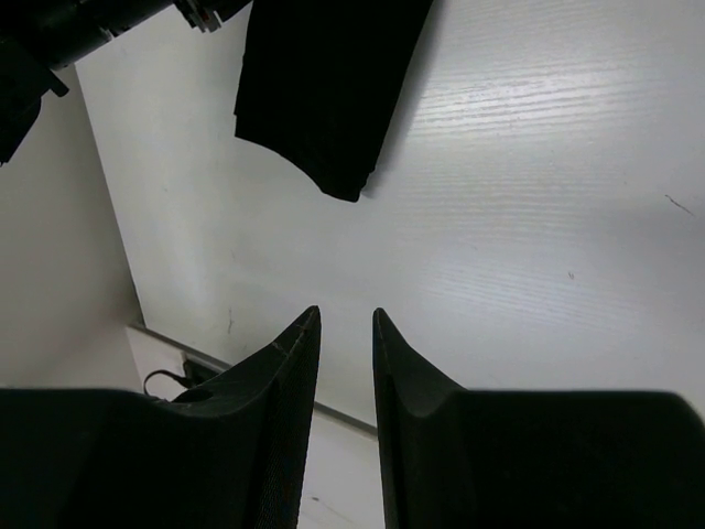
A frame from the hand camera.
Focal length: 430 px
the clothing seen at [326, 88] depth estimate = 0.344 metres
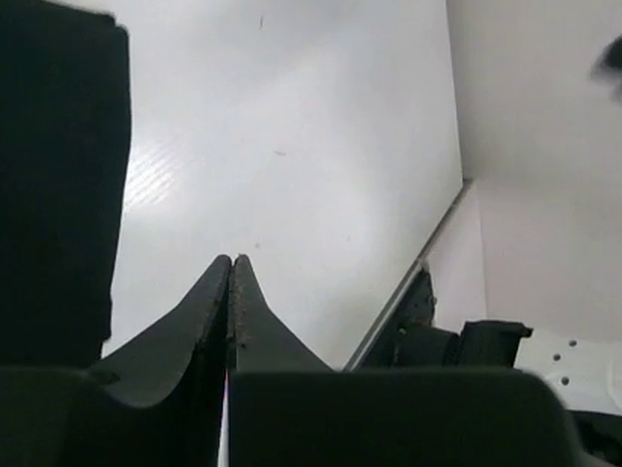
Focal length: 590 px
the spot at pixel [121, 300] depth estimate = 0.331 metres
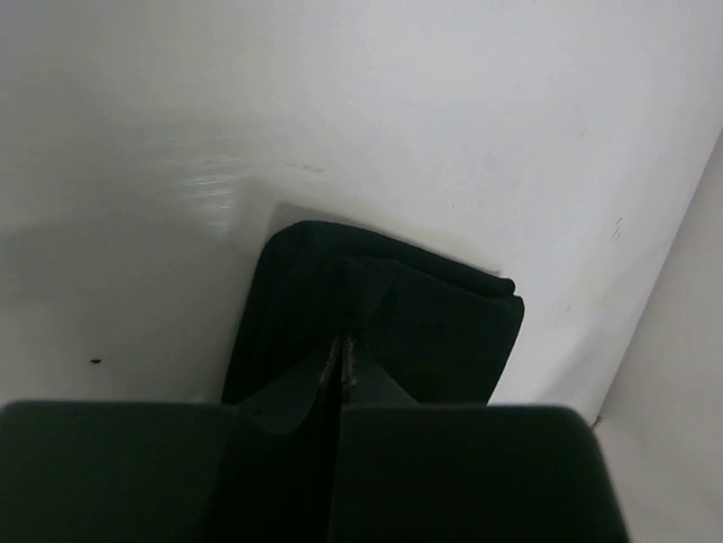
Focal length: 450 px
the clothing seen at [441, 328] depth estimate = 0.194 metres
